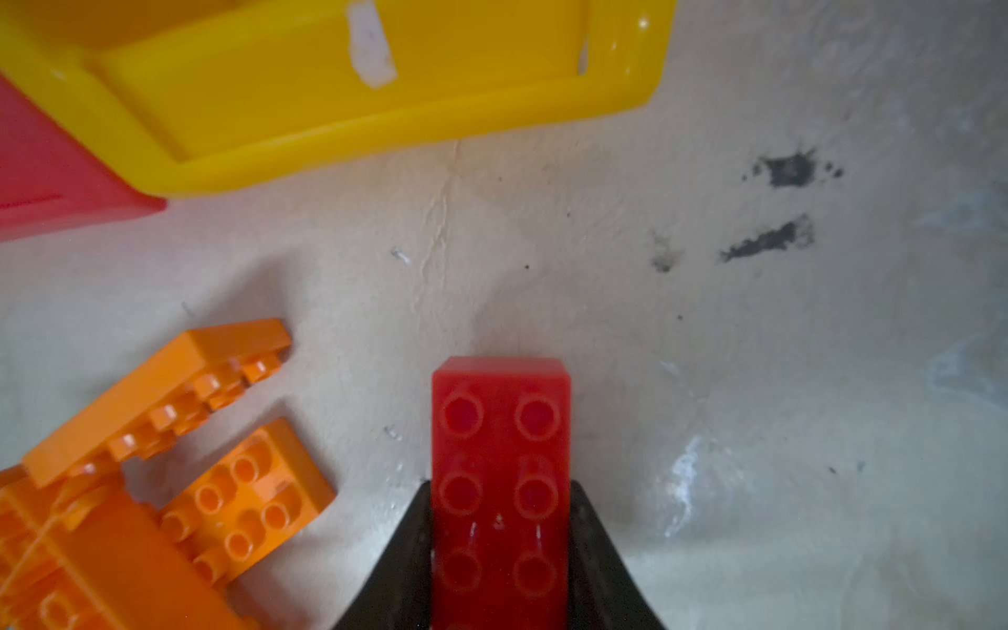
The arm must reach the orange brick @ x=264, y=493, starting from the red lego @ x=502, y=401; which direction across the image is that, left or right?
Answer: Left
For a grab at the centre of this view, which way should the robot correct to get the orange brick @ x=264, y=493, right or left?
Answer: Left
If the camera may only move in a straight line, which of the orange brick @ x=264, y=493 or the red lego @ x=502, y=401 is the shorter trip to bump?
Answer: The red lego
